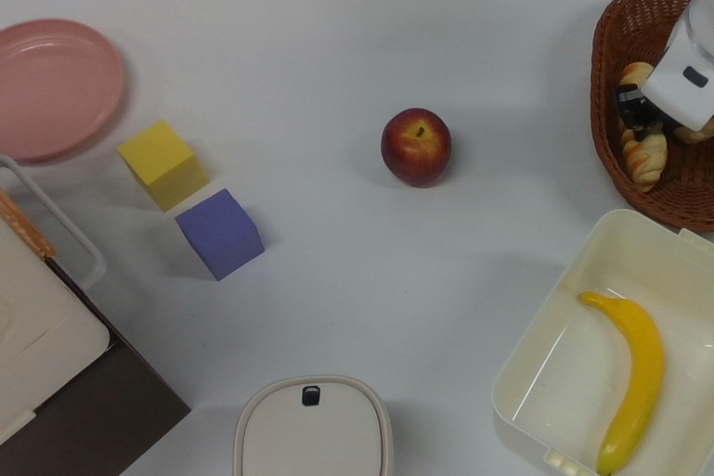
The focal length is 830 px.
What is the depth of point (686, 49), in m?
0.702
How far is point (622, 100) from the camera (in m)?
0.822
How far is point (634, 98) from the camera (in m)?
0.821
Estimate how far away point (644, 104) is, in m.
0.867
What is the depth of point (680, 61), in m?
0.703
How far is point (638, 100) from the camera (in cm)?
82.5
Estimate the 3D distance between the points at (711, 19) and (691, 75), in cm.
5.2
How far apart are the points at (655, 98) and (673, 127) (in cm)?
19.7
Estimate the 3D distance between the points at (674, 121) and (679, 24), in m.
0.195
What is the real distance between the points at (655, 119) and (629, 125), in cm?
3.0
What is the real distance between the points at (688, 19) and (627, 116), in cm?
15.8
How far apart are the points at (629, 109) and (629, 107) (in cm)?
0.7
